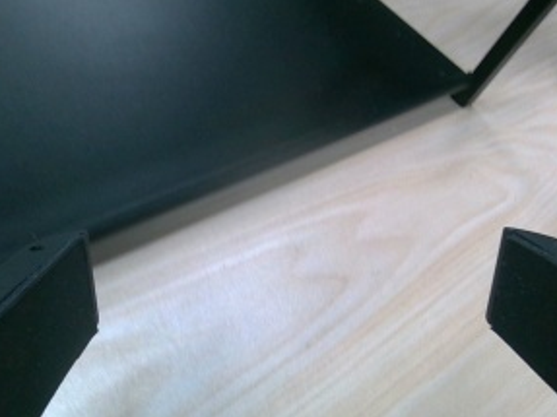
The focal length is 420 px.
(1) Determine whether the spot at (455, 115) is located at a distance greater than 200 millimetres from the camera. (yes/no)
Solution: yes
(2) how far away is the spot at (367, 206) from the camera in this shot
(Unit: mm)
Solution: 211 millimetres
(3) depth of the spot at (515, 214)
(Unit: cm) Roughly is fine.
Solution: 23 centimetres
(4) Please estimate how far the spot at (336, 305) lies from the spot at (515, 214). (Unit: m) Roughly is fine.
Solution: 0.12 metres
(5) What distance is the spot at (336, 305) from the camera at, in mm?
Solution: 175 millimetres
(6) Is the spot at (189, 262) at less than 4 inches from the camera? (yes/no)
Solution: no
